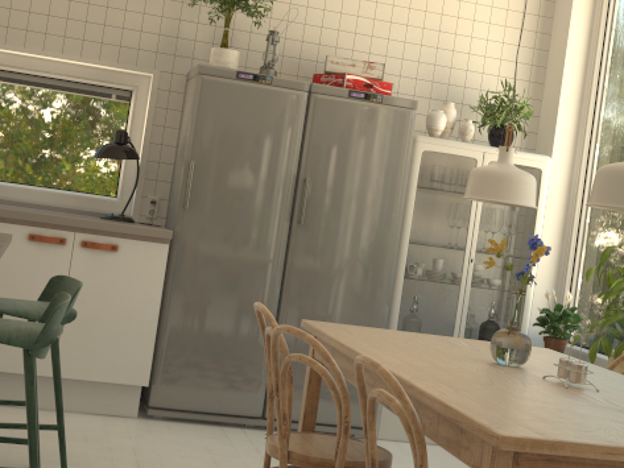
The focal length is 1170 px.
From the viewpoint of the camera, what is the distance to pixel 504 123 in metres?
6.33

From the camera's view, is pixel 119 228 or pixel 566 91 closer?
pixel 119 228

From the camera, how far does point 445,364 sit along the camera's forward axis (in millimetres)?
3190

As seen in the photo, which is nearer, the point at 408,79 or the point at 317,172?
the point at 317,172

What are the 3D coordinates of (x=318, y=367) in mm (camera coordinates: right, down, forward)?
(17, 328, 2908)

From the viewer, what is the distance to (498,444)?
2.18 m

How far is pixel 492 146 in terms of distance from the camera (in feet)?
20.2

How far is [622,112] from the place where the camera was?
239 inches

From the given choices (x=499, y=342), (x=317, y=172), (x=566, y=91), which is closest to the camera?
(x=499, y=342)

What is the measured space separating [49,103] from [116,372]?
155 centimetres

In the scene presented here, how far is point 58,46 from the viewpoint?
20.0 feet

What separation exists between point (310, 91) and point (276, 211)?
2.07ft

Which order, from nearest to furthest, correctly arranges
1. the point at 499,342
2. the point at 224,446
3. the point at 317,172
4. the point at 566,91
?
1. the point at 499,342
2. the point at 224,446
3. the point at 317,172
4. the point at 566,91

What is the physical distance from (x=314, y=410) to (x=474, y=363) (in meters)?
0.69

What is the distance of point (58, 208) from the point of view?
20.1 ft

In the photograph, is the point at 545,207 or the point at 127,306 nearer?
the point at 127,306

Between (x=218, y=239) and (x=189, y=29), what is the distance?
122cm

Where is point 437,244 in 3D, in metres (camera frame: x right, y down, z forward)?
(0.65, 0.05, 6.10)

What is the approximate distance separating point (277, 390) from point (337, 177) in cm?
287

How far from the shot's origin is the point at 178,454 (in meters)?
5.12

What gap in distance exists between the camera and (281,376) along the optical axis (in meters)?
3.08

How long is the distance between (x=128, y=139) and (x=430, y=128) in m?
1.56

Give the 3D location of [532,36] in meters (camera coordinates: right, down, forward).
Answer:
(1.27, -1.14, 6.64)
